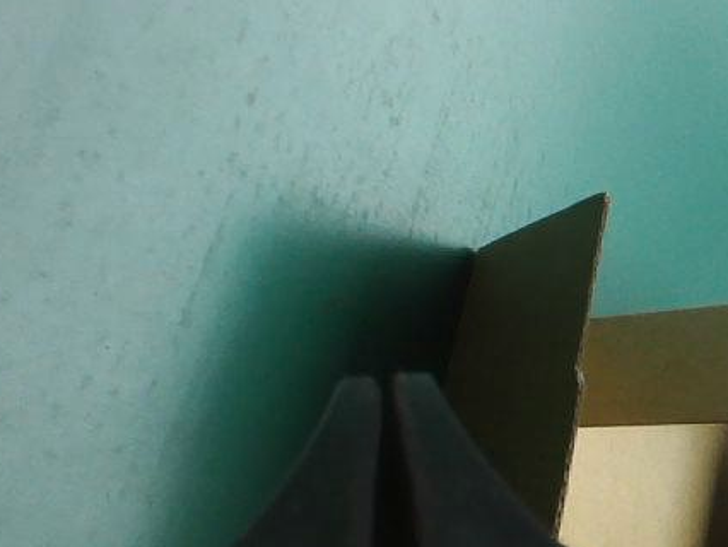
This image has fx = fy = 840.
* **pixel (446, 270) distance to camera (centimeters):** 35.5
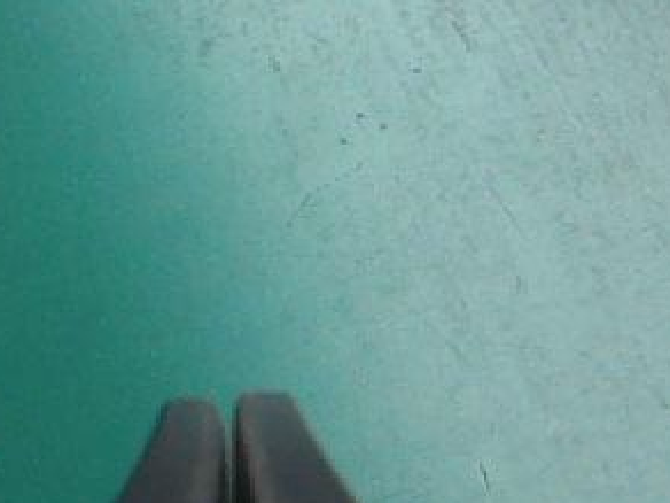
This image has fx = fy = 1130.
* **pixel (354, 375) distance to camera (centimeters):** 41.1
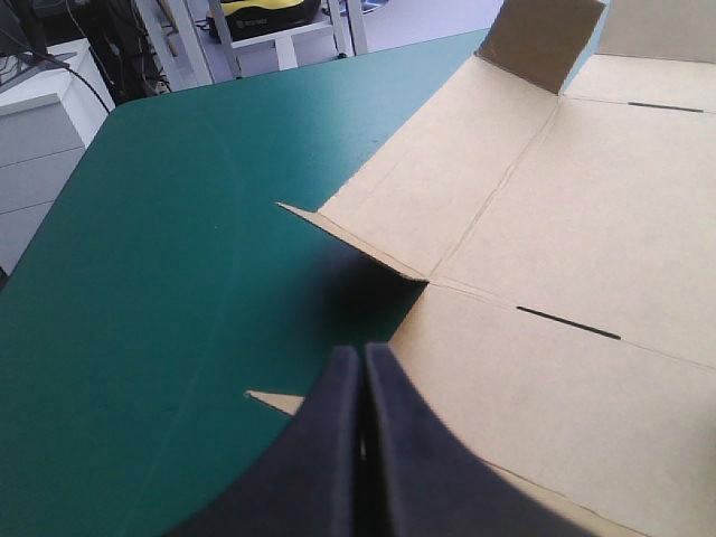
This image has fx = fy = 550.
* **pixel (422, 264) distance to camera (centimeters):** 36.6
